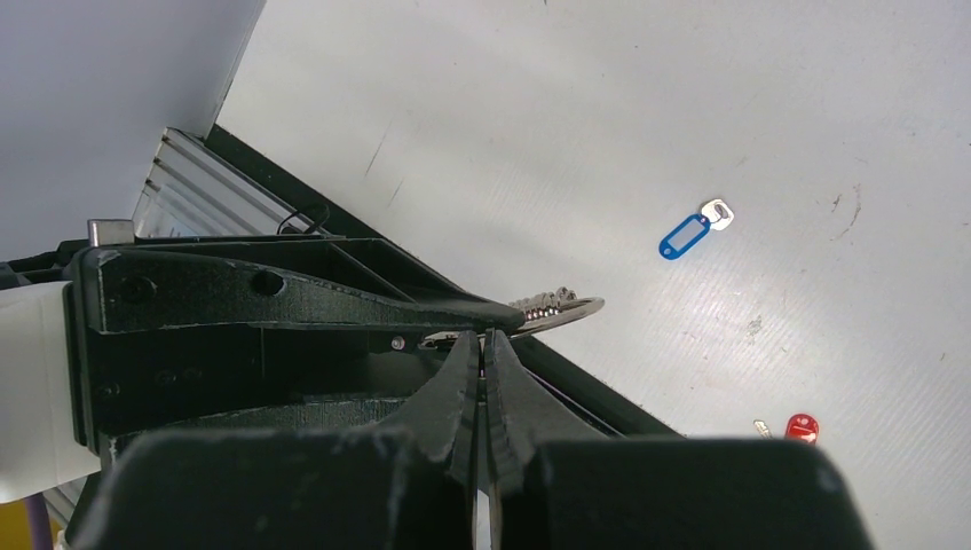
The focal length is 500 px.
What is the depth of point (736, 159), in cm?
41.2
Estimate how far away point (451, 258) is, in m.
0.494
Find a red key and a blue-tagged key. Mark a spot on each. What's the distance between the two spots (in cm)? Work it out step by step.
Red key: pixel (804, 426), depth ≈ 41.0 cm
Blue-tagged key: pixel (716, 217), depth ≈ 41.9 cm
Gap across the image ≈ 19.0 cm
Depth gap = 41.9 - 41.0 = 0.9 cm
Total distance = √(gap across the image² + depth gap²) = √(19.0² + 0.9²) = 19.0 cm
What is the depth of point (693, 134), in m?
0.421
